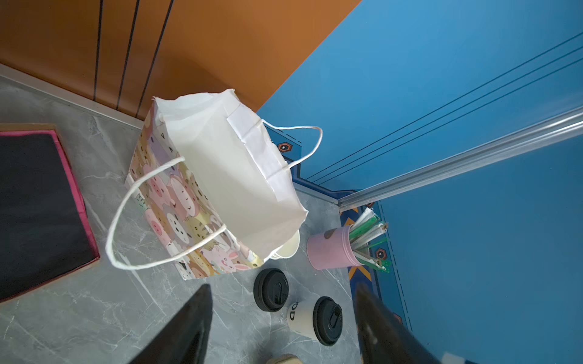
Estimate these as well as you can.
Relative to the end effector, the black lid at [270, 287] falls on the left.
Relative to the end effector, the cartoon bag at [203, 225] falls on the left.
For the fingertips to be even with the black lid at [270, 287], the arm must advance 10.2 inches.
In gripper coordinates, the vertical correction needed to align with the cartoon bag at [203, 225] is 3.0 inches down.
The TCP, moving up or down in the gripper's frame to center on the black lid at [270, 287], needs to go 13.4 inches down.
